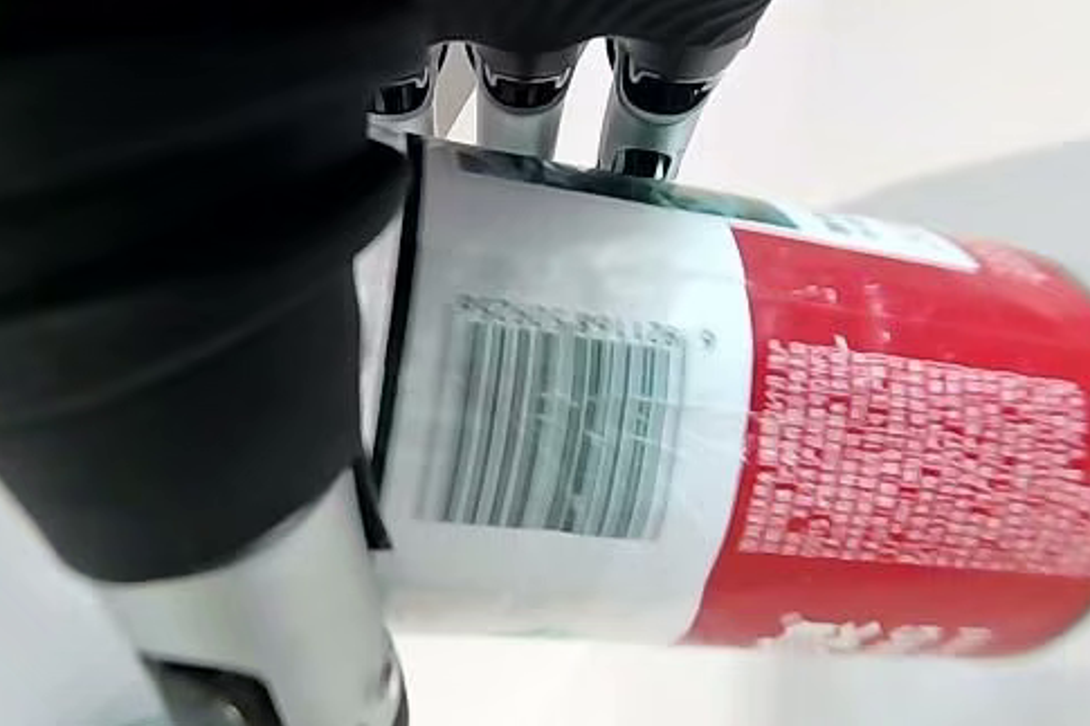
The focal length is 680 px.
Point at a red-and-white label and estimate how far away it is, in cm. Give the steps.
Location: (945, 479)
Endpoints: (910, 651), (938, 267)
Size in the image = sqrt((938 - 910)^2 + (651 - 267)^2) = 385 px
True size: about 5.3 cm
Depth = focal length * true size / size in the image = 680 * 5.3 / 385 = 9.4 cm
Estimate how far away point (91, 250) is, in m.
0.049
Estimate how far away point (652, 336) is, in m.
0.085
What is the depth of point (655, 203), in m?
0.095
